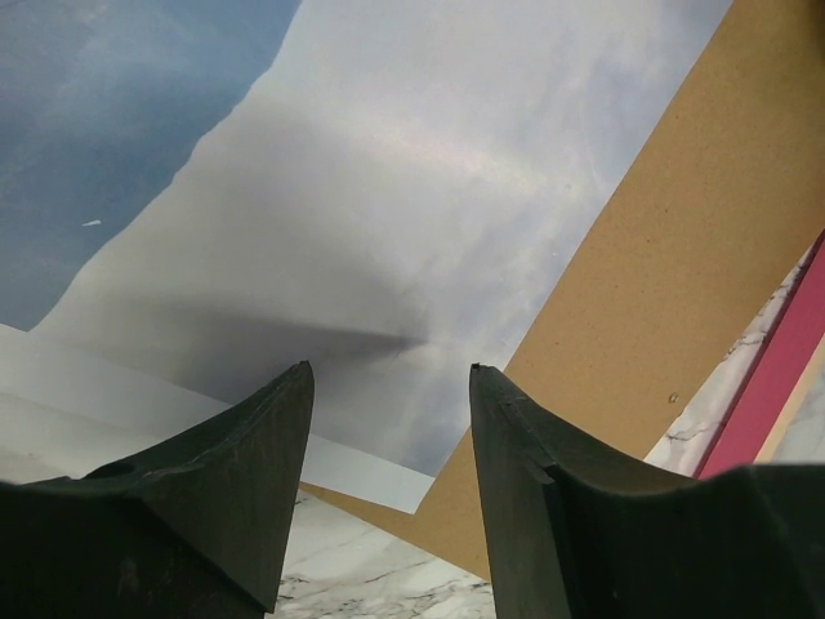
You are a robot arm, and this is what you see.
**Question:** If the gripper were to line up with the brown backing board at <717, 206>, would it shift left or right?
**Answer:** Right.

**Question:** How far forward, along the gripper's axis, is the brown backing board at <717, 206> from the tips of the jaws?
**Answer:** 8.6 cm.

